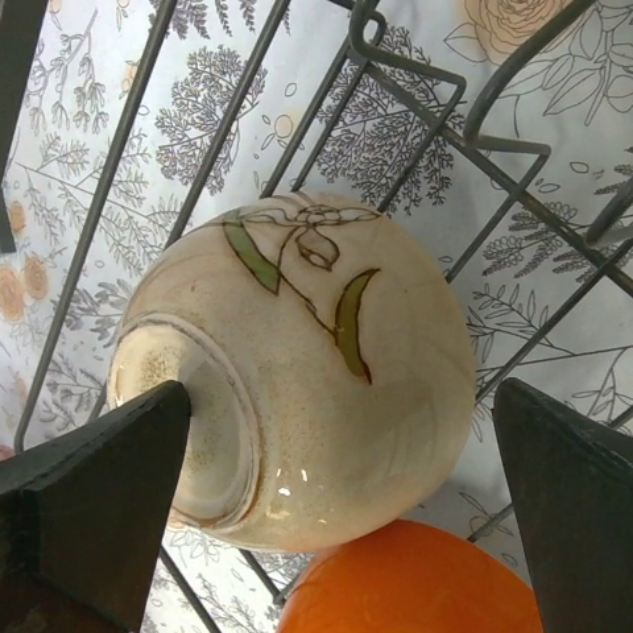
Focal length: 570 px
The real-world width of the beige bowl at (294, 313) is close to 0.080m.
The actual distance between the orange bowl at (406, 580) and the beige bowl at (294, 313) is close to 0.094m.
In camera coordinates, the orange bowl at (406, 580) has a depth of 0.173m.
